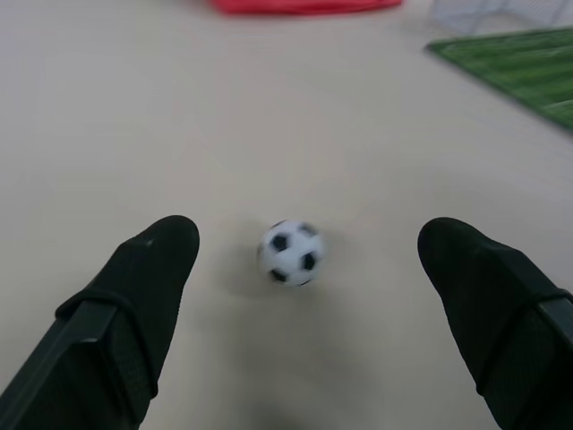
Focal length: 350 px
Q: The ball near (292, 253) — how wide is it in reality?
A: around 0.8 inches
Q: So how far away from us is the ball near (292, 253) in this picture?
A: around 4.6 inches
